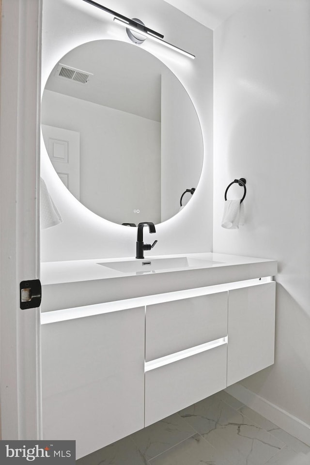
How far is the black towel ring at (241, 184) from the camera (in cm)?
175.3
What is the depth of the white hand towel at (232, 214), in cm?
170.9
